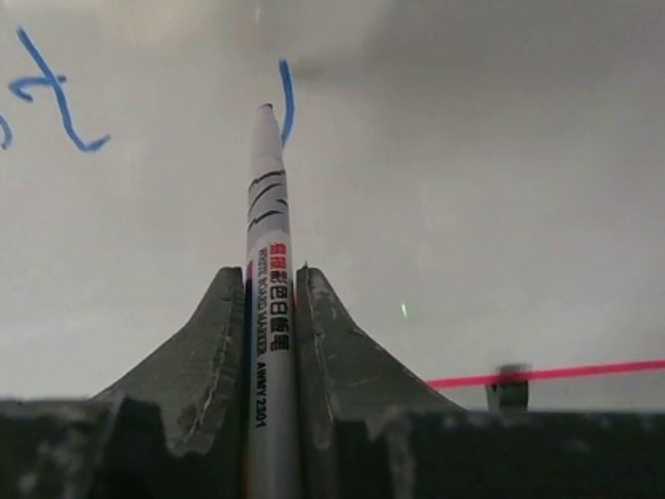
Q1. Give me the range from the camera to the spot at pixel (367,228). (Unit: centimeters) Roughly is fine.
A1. I'd estimate 26 cm.

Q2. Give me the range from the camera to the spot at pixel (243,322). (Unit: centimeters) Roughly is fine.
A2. I'd estimate 11 cm.

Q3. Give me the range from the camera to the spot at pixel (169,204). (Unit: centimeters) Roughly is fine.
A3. I'd estimate 24 cm.

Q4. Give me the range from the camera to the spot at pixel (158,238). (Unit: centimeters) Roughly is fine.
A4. I'd estimate 25 cm.

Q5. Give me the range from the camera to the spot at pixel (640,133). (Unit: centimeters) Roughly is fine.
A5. I'd estimate 24 cm.

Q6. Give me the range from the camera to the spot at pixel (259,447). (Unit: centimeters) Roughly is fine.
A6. I'd estimate 10 cm.

